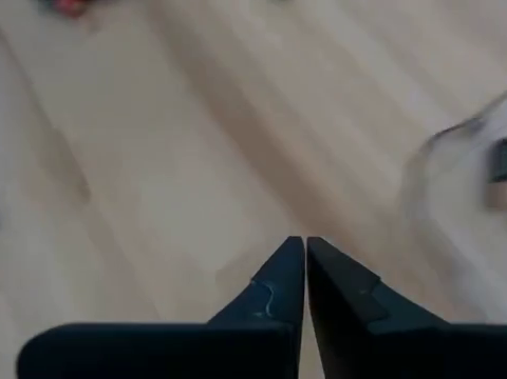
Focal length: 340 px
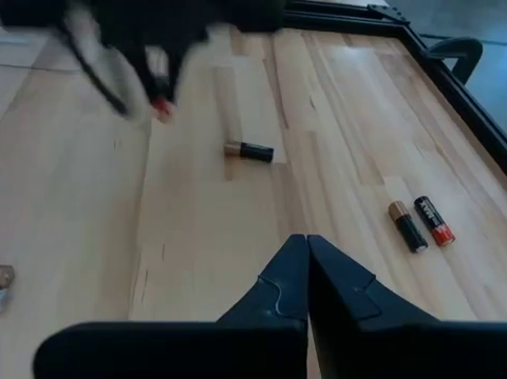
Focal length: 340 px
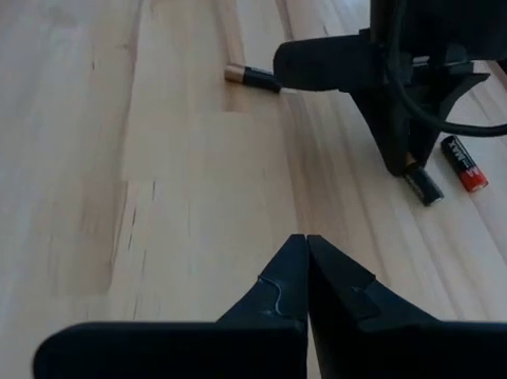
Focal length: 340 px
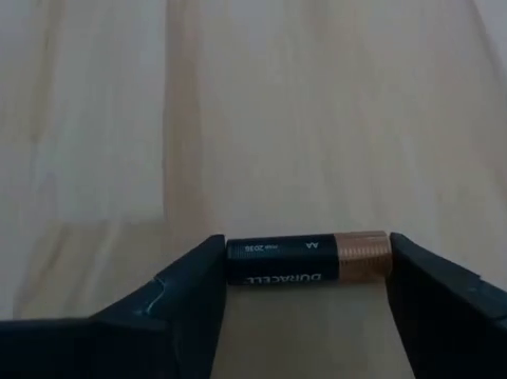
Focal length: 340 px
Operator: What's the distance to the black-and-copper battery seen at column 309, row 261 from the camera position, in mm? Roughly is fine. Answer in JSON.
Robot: {"answer_mm": 94}
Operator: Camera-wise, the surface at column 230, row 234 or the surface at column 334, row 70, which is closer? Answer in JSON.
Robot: {"answer": "surface at column 230, row 234"}
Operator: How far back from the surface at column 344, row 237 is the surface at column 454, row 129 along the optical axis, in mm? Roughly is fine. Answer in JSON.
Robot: {"answer_mm": 29}
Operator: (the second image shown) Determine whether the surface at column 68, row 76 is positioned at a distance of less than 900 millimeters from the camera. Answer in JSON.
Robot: {"answer": true}
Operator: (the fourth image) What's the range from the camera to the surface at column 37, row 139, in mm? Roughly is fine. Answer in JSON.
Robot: {"answer_mm": 135}
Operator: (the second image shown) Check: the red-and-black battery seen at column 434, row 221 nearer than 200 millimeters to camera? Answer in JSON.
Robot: {"answer": false}
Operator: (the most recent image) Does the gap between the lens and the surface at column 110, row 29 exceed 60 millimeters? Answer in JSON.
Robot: {"answer": true}
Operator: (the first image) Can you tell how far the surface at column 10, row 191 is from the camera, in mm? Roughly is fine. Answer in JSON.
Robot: {"answer_mm": 281}
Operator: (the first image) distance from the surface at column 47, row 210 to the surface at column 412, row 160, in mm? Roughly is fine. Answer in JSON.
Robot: {"answer_mm": 275}
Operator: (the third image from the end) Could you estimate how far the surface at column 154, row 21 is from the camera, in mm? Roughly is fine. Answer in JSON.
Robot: {"answer_mm": 190}
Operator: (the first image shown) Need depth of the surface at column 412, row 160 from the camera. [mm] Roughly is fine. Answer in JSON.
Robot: {"answer_mm": 236}
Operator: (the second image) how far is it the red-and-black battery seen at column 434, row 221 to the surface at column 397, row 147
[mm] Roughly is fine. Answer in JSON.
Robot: {"answer_mm": 110}
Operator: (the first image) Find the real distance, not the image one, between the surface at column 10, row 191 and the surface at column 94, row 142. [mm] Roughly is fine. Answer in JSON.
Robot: {"answer_mm": 77}
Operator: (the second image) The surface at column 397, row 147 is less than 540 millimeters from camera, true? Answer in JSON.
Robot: {"answer": true}
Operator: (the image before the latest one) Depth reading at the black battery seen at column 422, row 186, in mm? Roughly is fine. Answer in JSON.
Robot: {"answer_mm": 245}
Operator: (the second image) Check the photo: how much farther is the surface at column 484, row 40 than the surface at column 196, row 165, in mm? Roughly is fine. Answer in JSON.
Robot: {"answer_mm": 2468}
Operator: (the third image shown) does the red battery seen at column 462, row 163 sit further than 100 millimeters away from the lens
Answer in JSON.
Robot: {"answer": true}
